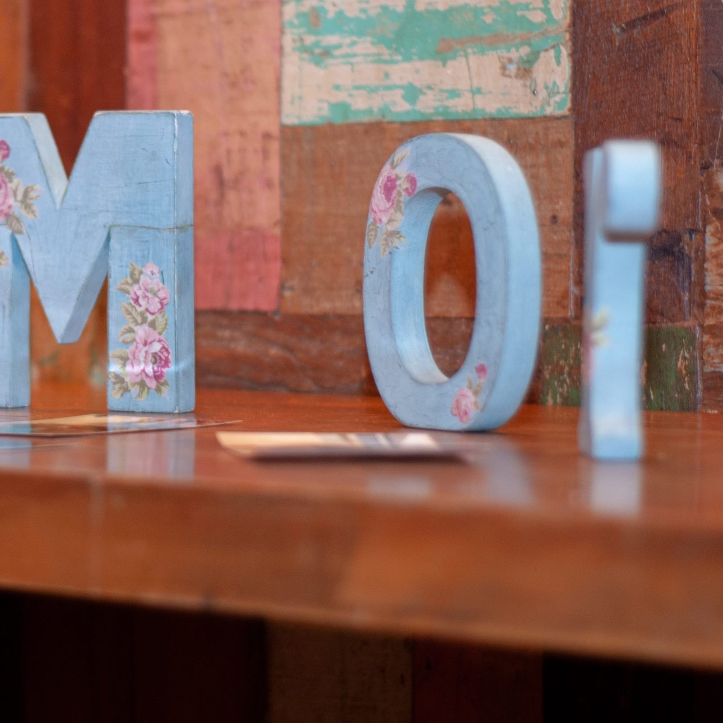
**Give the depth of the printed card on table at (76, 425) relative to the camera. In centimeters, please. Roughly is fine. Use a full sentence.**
The camera is separated from the printed card on table at (76, 425) by 78 cm.

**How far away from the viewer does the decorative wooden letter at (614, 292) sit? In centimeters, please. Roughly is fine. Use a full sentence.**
From the viewpoint of this photo, the decorative wooden letter at (614, 292) is 67 cm away.

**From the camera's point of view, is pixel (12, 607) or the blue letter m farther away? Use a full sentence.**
As for the blue letter m and pixel (12, 607), the farther away is pixel (12, 607).

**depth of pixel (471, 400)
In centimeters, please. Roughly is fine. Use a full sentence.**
The distance from the camera to pixel (471, 400) comes out to 74 cm.

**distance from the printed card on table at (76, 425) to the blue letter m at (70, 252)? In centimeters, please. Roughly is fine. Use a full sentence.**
The distance separating the printed card on table at (76, 425) and the blue letter m at (70, 252) is roughly 9 cm.

